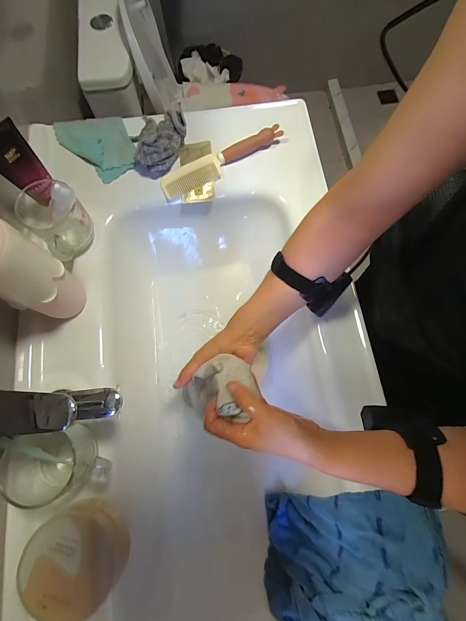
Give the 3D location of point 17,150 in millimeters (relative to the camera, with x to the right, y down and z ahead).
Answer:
(-277, -206, 387)

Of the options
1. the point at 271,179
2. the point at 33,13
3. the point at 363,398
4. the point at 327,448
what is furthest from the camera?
the point at 33,13

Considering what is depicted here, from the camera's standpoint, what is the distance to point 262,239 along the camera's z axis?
22.23 inches

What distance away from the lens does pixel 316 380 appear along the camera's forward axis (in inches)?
17.86

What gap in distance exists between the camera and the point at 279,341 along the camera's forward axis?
478mm

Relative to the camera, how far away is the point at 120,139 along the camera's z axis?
523 millimetres

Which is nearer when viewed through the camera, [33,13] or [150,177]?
[150,177]

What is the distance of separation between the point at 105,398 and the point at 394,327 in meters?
0.389

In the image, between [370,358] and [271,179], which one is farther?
[271,179]

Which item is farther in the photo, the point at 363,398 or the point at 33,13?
the point at 33,13

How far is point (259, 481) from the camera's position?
50.7 cm

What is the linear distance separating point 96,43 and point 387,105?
153.4cm

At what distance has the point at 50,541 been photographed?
0.332 metres

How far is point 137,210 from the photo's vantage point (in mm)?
517

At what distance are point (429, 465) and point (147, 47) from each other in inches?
50.02

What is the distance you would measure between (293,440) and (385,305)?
0.806 ft

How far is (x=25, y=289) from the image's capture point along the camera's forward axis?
335mm

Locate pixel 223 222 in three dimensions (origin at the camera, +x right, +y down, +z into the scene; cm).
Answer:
(-1.8, -16.2, 55.0)

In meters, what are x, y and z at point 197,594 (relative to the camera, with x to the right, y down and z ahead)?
(-0.048, 0.380, 0.402)

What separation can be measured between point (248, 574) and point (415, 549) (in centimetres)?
22.6

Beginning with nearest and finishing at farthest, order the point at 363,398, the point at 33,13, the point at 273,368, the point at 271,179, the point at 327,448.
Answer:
the point at 327,448 → the point at 363,398 → the point at 273,368 → the point at 271,179 → the point at 33,13

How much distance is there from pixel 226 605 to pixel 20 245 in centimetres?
51.2

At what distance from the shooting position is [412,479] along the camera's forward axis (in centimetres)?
27.0
